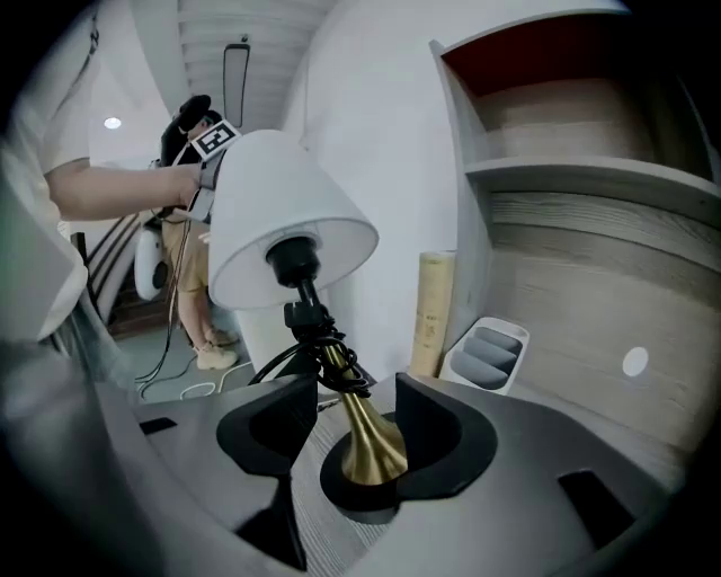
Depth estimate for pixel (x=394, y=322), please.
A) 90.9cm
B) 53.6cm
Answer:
B
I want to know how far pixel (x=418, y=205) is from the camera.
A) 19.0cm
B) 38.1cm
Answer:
B
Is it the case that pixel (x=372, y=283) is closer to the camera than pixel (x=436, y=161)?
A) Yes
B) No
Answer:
B
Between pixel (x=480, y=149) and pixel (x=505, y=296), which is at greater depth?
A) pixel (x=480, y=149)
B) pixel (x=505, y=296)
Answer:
B
